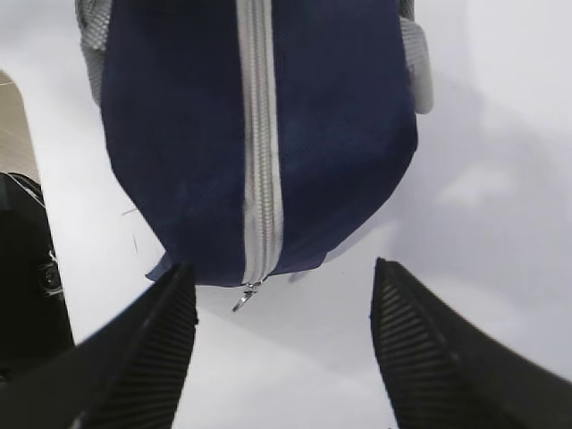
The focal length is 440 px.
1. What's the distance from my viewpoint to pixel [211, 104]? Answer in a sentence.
Looking through the camera, pixel [211, 104] is about 16.5 centimeters away.
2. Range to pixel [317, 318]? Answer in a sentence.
In camera coordinates, pixel [317, 318] has a depth of 33.9 centimeters.
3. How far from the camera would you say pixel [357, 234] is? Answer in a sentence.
The estimated depth of pixel [357, 234] from the camera is 36.3 centimeters.
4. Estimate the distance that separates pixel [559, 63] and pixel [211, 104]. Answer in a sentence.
Pixel [559, 63] and pixel [211, 104] sit about 41.8 centimeters from each other.
